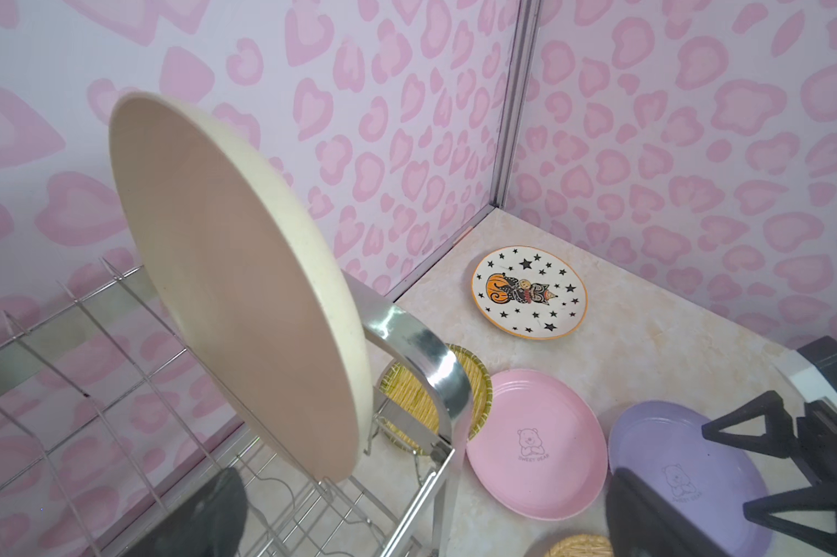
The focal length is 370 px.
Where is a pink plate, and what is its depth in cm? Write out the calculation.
Location: (536, 451)
Edges: (518, 512), (564, 384)
Apparent size = √((564 − 518)² + (512 − 384)²) = 136 px
Real size ≈ 19.2 cm
Depth = focal length × real size / apparent size = 370 × 19.2 / 136 = 52.2 cm
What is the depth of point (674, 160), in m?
0.674
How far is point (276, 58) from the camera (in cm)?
38.4
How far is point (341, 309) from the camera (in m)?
0.127
